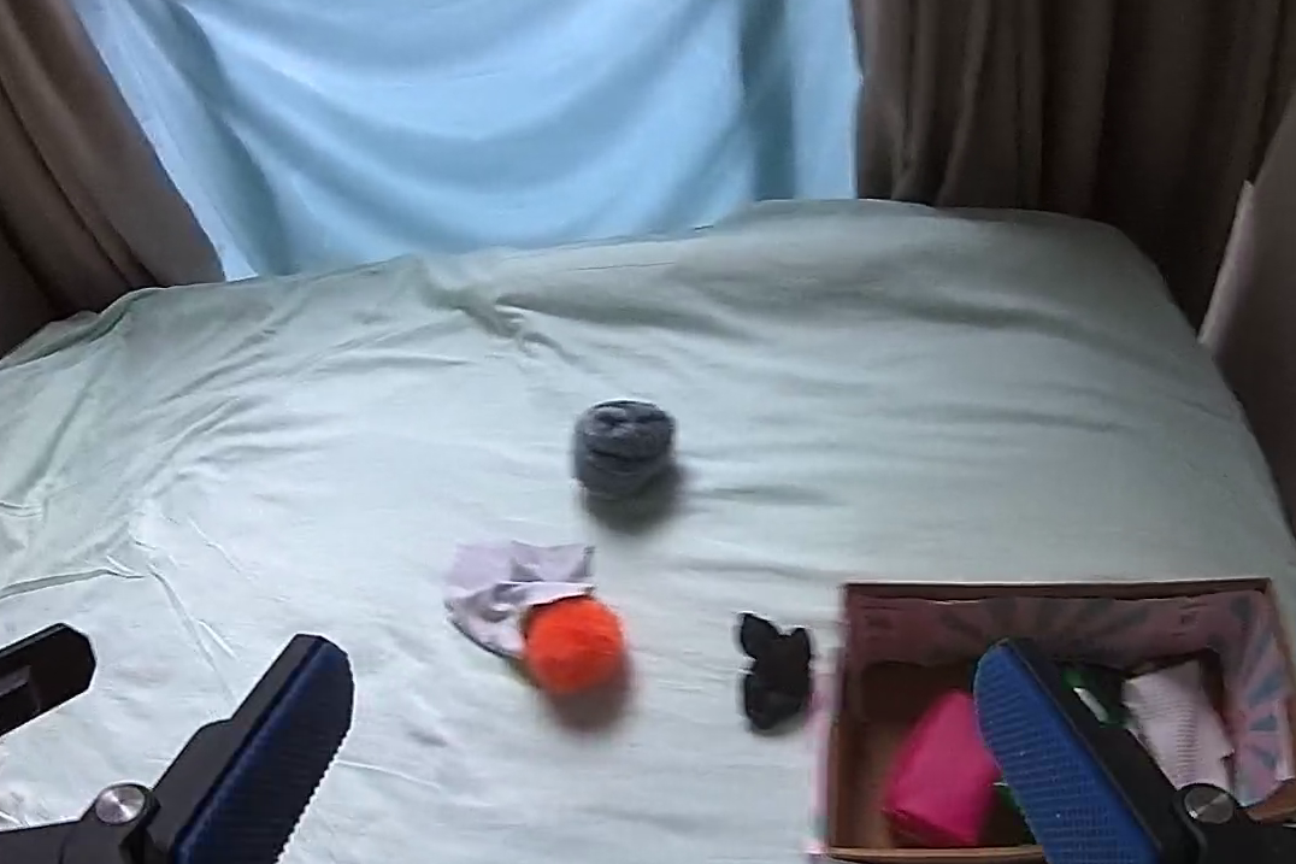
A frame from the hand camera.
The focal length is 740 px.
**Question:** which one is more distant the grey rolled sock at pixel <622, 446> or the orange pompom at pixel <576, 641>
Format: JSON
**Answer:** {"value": "grey rolled sock"}

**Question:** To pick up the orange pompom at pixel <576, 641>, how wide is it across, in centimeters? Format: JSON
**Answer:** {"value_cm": 7.6}

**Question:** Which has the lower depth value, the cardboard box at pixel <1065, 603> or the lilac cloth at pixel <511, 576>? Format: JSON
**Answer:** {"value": "cardboard box"}

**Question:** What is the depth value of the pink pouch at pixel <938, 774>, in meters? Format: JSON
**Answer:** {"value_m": 0.382}

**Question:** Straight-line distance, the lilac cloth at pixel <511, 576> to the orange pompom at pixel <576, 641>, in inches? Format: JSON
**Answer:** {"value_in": 4.7}

